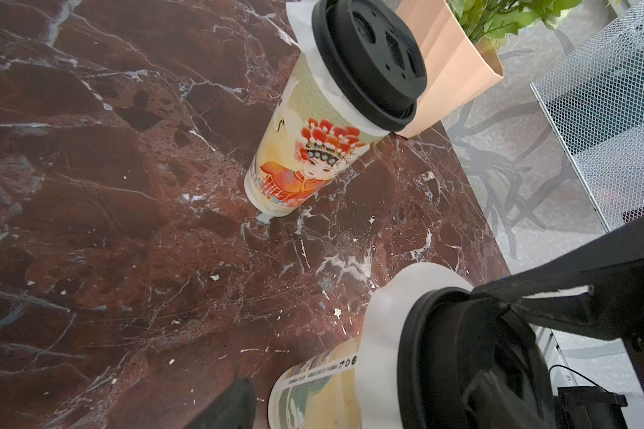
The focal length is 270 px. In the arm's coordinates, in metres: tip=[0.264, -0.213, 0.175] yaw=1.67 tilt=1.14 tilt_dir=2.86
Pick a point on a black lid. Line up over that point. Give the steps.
Black lid: pixel (449, 373)
Going straight down, the gripper lands at: (228, 399)
Gap right in the image ≈ 0.023 m
Gap up in the image ≈ 0.005 m
Image right, in the arm's axes = (cos(yaw), sin(yaw)) = (cos(1.67), sin(1.67)) = (-0.099, 0.995)
Image up, in the arm's axes = (-sin(yaw), cos(yaw)) = (-0.995, -0.099)
Move = gap right × image right + gap up × image up = 0.023 × (-0.099, 0.995) + 0.005 × (-0.995, -0.099) = (-0.007, 0.022) m
Target = tip + move = (0.264, -0.213) + (-0.007, 0.022) = (0.257, -0.191) m
Distance to move = √((-0.007)² + 0.022²) = 0.023 m
Lined up already (within 0.02 m)? 0.023 ≥ 0.02, so no
